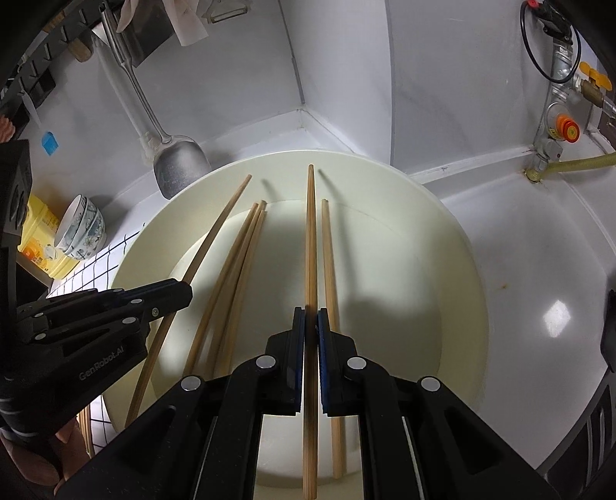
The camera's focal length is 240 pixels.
Where along the depth axis is pixel [238, 133], counting from the camera in cm? Roughly is fine. Number only.
36
Report the depth value at pixel [283, 84]. Use cm. Roughly is fine. Number only.
32
Has pixel [253, 234] got more than 45 cm of space between it and the camera? Write 1 for yes and 0 for no.
0
In terms of depth, which comes first from the camera: pixel [477, 193] or pixel [394, 211]?
pixel [394, 211]
depth from camera for pixel [139, 161]
Use cm. Roughly is fine. Number only.
32
How distant is pixel [139, 161] from pixel [253, 234] in cm? Roughly is fine. Number only.
32
Where along the depth axis is pixel [419, 279], counting from the camera in cm? Roughly is fine. Number only.
17
Using depth, how far is pixel [419, 279] from pixel [477, 193] in cm? Roughly is fine. Number only.
18
